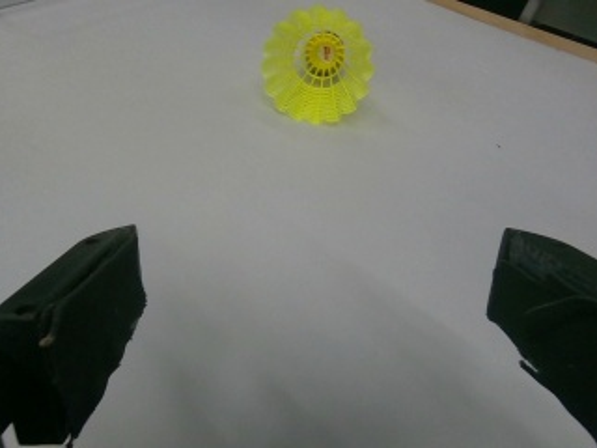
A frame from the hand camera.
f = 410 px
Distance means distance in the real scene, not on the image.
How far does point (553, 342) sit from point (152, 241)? Roughly 150 mm
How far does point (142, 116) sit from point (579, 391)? Roughly 230 mm
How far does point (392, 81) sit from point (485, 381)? Roughly 212 mm
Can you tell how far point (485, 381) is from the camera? Roughly 155 mm
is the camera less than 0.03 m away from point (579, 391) Nope
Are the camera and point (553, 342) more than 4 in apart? Nope
